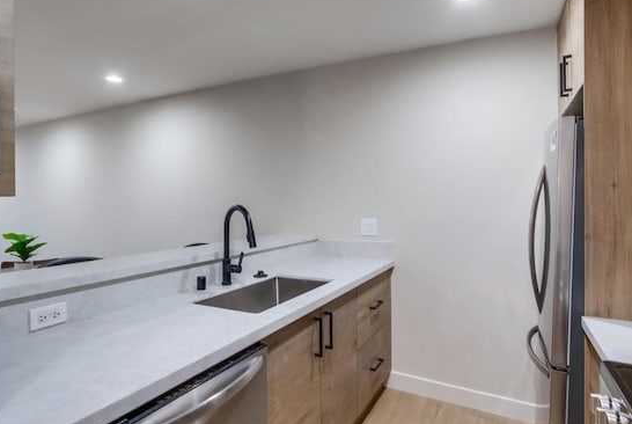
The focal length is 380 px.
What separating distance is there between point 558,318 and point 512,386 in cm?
108

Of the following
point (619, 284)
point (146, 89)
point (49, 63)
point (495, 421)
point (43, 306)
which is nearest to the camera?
point (43, 306)

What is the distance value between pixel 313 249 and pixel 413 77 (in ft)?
4.69

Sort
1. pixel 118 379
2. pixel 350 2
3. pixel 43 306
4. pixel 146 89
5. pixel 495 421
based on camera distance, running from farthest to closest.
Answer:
pixel 146 89 → pixel 495 421 → pixel 350 2 → pixel 43 306 → pixel 118 379

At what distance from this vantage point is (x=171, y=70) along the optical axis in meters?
2.99

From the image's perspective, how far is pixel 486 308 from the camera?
245 centimetres

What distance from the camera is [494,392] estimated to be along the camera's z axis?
7.93 feet

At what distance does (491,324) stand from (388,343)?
0.68 metres

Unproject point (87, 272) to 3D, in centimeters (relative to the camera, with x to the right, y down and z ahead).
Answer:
(-83, 22, 135)

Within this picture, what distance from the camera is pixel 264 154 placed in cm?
322

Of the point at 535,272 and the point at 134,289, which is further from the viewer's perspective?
the point at 535,272

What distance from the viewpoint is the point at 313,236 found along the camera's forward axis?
2947mm

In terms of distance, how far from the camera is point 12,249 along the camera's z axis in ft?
9.89

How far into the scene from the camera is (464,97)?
2.47 meters

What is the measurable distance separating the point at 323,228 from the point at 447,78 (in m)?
1.37

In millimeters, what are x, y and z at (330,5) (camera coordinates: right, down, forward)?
(75, -1094, 2001)

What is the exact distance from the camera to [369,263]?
100 inches

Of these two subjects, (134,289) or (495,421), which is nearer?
(134,289)

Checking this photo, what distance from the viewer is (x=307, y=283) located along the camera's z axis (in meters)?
2.13

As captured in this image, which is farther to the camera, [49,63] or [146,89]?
[146,89]

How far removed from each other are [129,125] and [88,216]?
3.99ft

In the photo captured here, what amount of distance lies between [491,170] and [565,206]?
892 millimetres

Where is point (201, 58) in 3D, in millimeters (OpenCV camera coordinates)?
(-837, -1123, 2743)
